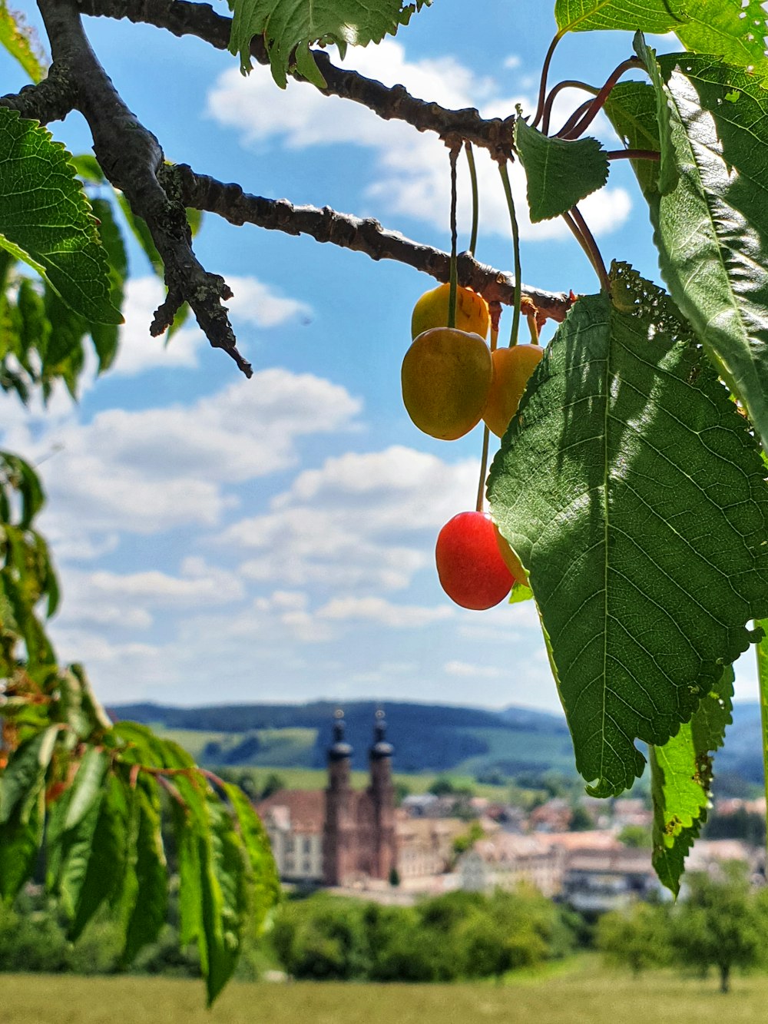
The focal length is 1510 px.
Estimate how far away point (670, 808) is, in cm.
26.1
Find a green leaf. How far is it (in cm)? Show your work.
Position in the image: (686, 783)
Edge pixels: (660, 879), (729, 666)
Apparent size = √((729 − 660)² + (879 − 666)²) = 224 px
Actual size ≈ 3.9 cm
Depth = focal length × actual size / apparent size = 1510 × 3.9 / 224 = 26.3 cm
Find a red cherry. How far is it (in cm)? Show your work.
Position in the image: (472, 562)
Edge pixels: (459, 513), (484, 608)
Apparent size = √((484 − 459)² + (608 − 513)²) = 98 px
Actual size ≈ 1.9 cm
Depth = focal length × actual size / apparent size = 1510 × 1.9 / 98 = 29.3 cm
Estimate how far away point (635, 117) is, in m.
0.259
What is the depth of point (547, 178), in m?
0.232
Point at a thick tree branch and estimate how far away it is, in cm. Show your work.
Position in the image: (355, 237)
Edge pixels: (167, 173), (570, 305)
Apparent size = √((570 − 167)² + (305 − 173)²) = 424 px
Actual size ≈ 8.7 cm
Depth = focal length × actual size / apparent size = 1510 × 8.7 / 424 = 31.0 cm
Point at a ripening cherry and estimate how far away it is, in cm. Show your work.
Position in the image: (447, 381)
Edge pixels: (441, 439), (451, 328)
Apparent size = √((451 − 441)² + (439 − 328)²) = 111 px
Actual size ≈ 2.1 cm
Depth = focal length × actual size / apparent size = 1510 × 2.1 / 111 = 28.6 cm
